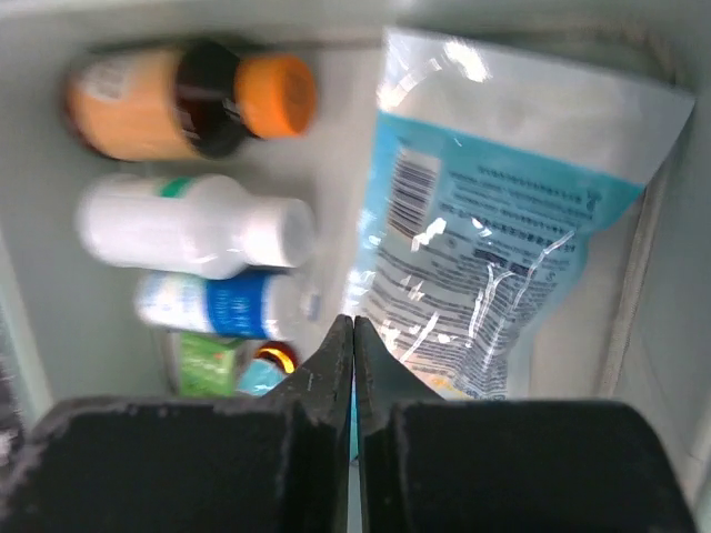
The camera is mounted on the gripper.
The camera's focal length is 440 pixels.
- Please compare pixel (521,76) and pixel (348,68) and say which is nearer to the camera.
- It's pixel (521,76).
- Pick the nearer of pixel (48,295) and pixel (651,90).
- I'd say pixel (651,90).
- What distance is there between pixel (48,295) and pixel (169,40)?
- Roughly 4.9 inches.
